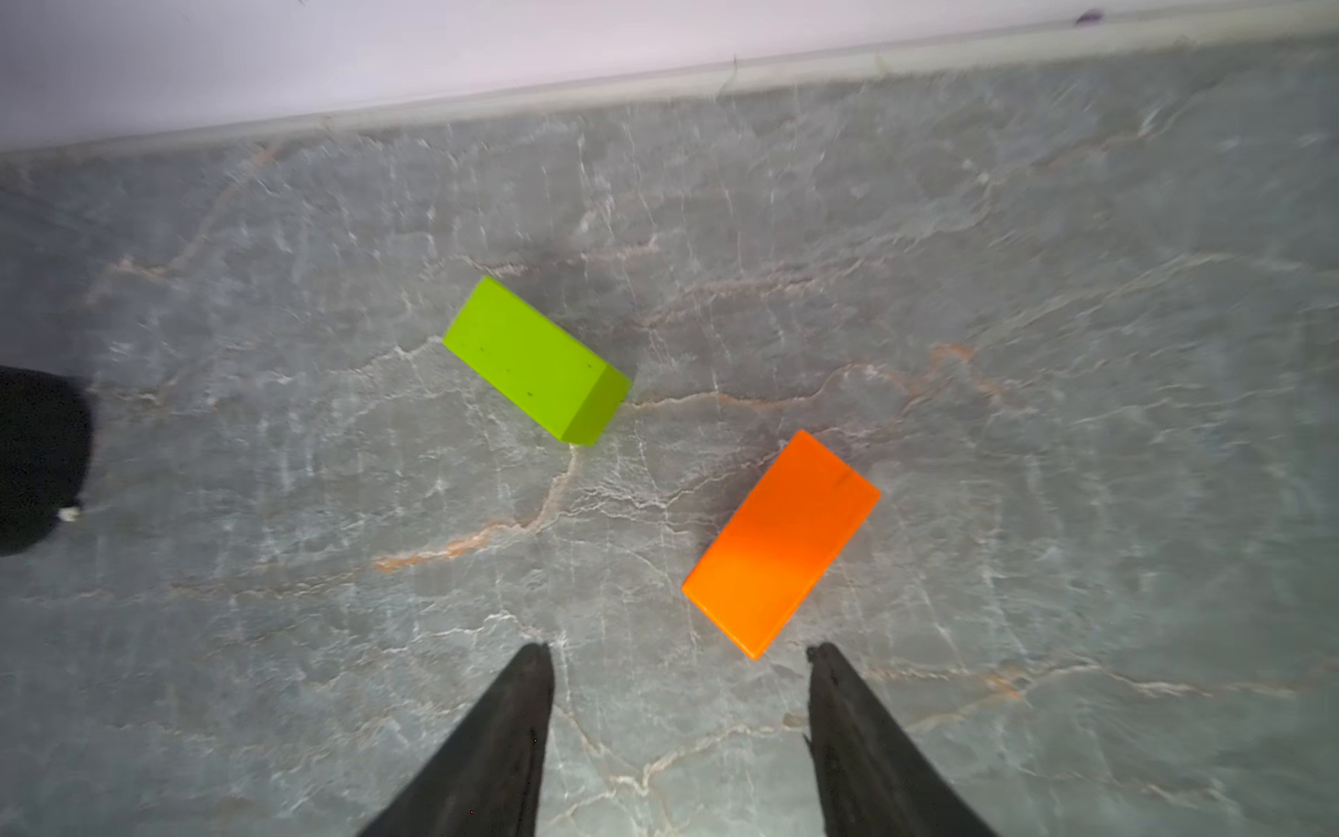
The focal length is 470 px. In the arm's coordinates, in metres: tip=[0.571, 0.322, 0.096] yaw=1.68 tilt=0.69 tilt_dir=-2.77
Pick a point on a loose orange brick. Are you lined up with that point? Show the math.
Loose orange brick: at (783, 539)
Spot straight below the gripper: (705, 623)
Gap right in the picture ≈ 0.024 m
Gap up in the picture ≈ 0.023 m
Picture right, in the arm's axes = (cos(yaw), sin(yaw)) = (cos(1.68), sin(1.68)) = (-0.109, 0.994)
Picture up, in the arm's axes = (-sin(yaw), cos(yaw)) = (-0.994, -0.109)
Move = gap right * picture right + gap up * picture up = 0.024 * (-0.109, 0.994) + 0.023 * (-0.994, -0.109) = (-0.025, 0.021) m
Goal = tip + move = (0.571, 0.322) + (-0.025, 0.021) = (0.546, 0.343) m
Length of the move = sqrt((-0.025)^2 + 0.021^2) = 0.033 m
Lined up (within 0.02 m)? 0.033 >= 0.02, so no
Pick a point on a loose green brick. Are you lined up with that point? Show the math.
Loose green brick: at (535, 358)
Spot straight below the gripper: (705, 623)
Gap right in the picture ≈ -0.060 m
Gap up in the picture ≈ 0.079 m
Picture right, in the arm's axes = (cos(yaw), sin(yaw)) = (cos(1.68), sin(1.68)) = (-0.109, 0.994)
Picture up, in the arm's axes = (-sin(yaw), cos(yaw)) = (-0.994, -0.109)
Move = gap right * picture right + gap up * picture up = -0.060 * (-0.109, 0.994) + 0.079 * (-0.994, -0.109) = (-0.072, -0.068) m
Goal = tip + move = (0.571, 0.322) + (-0.072, -0.068) = (0.499, 0.254) m
Length of the move = sqrt((-0.072)^2 + (-0.068)^2) = 0.099 m
Lined up (within 0.02 m)? 0.099 >= 0.02, so no
